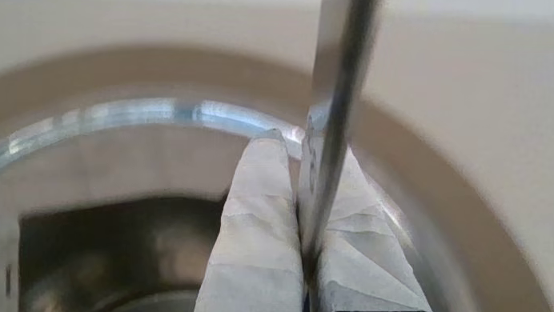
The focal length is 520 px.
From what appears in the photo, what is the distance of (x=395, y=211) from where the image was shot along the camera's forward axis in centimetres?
22.1

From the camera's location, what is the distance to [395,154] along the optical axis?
0.236 meters

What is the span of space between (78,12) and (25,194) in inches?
4.27

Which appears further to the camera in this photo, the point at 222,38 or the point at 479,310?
the point at 222,38

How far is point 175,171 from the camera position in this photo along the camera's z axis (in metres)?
0.221

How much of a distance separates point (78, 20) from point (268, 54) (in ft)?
0.327

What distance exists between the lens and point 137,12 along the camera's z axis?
27.0 centimetres

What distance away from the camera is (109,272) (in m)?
0.199

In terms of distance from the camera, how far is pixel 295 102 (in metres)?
0.246

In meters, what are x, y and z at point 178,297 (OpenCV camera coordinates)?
(-0.039, 0.055, 0.200)

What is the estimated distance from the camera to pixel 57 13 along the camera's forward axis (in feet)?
0.866

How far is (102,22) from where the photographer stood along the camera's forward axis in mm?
264

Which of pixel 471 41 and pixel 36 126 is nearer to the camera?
pixel 36 126

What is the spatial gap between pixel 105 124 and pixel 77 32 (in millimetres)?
63

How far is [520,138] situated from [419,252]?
84mm

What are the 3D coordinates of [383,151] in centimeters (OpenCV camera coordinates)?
(4.7, -0.2, 23.7)
